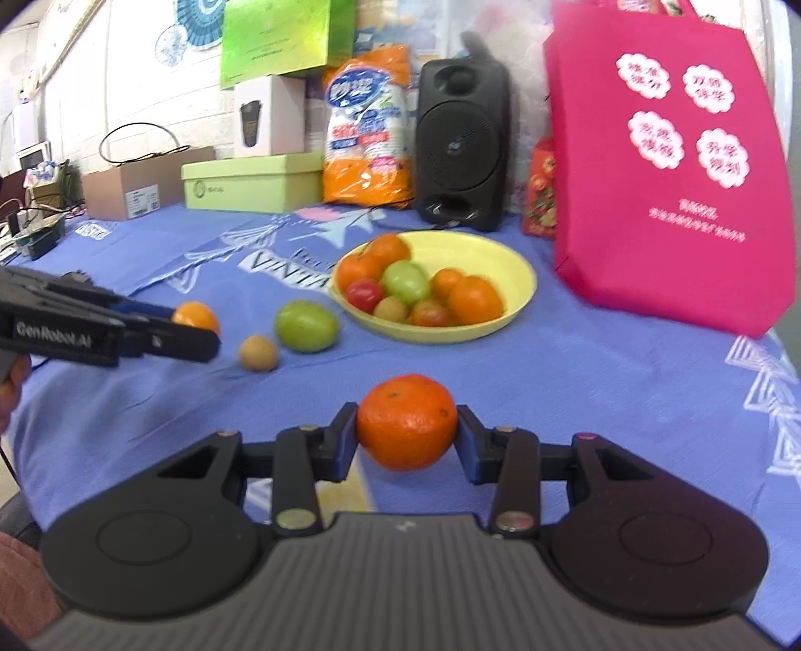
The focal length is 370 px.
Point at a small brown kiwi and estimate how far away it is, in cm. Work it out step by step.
Pixel: (258, 353)
Edges: (257, 372), (261, 335)
Apparent size = √((261 - 257)² + (372 - 335)²) = 37 px
Physical size ≈ 2.5 cm
Depth = focal length × physical size / apparent size = 370 × 2.5 / 37 = 25.0 cm
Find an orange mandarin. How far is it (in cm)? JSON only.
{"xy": [407, 421], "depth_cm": 11.5}
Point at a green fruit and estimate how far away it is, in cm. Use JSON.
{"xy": [307, 327], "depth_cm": 24.9}
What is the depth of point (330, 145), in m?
0.534
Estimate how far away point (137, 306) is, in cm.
18.0
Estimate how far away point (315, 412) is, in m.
0.209
